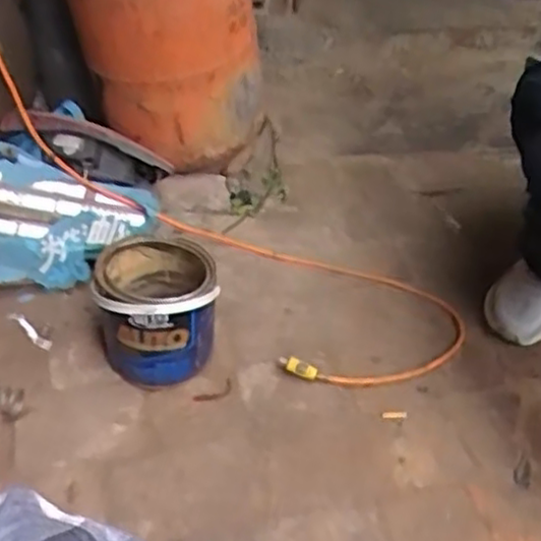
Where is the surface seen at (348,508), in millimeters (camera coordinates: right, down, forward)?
(95, 290, 900)

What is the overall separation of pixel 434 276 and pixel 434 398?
0.834 feet

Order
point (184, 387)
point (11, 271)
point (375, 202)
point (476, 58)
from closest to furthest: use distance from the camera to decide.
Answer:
point (184, 387)
point (11, 271)
point (375, 202)
point (476, 58)

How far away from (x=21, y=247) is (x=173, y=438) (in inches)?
16.00

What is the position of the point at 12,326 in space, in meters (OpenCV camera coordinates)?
(-0.394, 0.085, 1.120)

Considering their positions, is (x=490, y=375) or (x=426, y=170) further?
(x=426, y=170)

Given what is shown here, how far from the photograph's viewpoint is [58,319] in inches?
44.53

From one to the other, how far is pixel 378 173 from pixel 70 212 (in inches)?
23.62

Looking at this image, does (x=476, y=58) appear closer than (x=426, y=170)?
No

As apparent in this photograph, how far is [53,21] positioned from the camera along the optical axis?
4.654ft

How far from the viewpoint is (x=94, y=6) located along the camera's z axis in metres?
1.169

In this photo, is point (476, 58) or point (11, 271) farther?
point (476, 58)

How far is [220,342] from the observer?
1093 mm

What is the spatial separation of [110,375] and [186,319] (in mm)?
177

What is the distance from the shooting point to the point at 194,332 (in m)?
0.979

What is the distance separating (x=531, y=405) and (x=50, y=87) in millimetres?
1138

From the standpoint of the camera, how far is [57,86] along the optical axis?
1509 mm

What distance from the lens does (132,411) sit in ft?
3.297

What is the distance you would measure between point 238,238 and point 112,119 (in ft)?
1.225

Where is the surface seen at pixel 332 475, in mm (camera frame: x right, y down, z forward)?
(77, 256, 923)

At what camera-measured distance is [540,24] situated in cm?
160.7

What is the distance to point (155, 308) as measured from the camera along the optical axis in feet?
2.988

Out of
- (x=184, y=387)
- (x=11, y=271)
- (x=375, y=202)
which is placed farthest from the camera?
(x=375, y=202)
